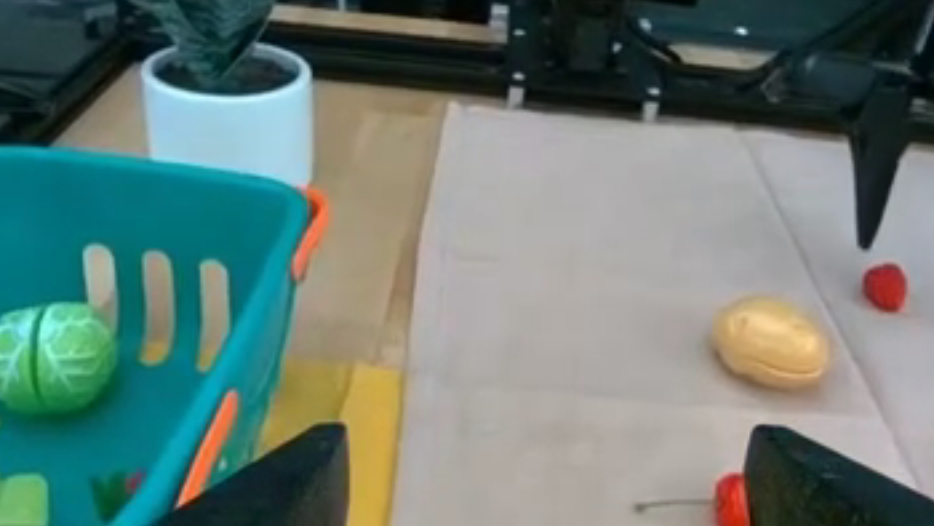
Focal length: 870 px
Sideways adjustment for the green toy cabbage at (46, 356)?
left 17.7 cm
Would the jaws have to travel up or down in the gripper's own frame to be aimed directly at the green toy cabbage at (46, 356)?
down
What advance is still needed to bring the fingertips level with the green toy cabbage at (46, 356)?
21.8 cm
